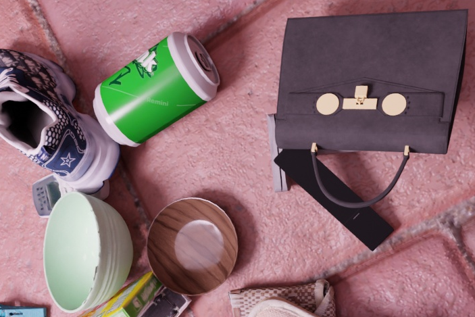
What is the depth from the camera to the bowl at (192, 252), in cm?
76.4
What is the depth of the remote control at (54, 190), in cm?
83.7
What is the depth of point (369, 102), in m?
0.584
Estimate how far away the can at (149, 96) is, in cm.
74.3
